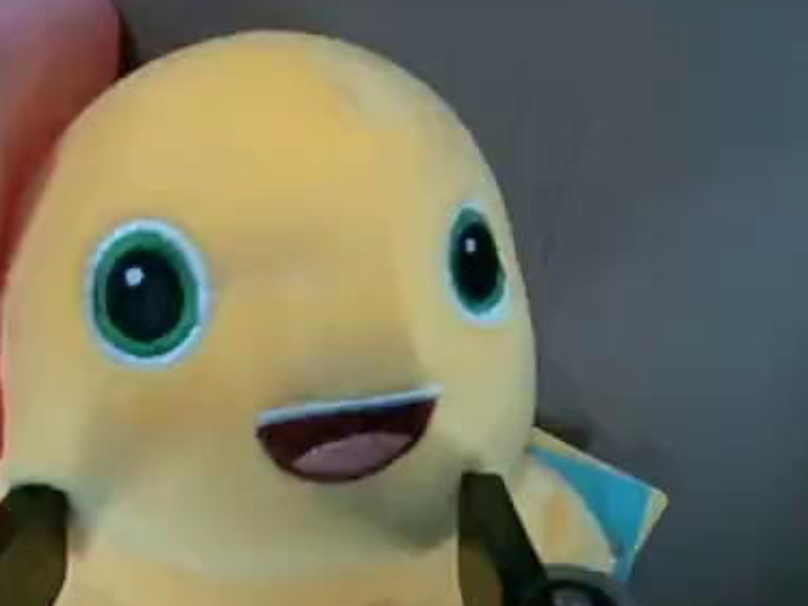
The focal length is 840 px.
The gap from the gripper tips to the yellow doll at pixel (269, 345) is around 4.1cm.
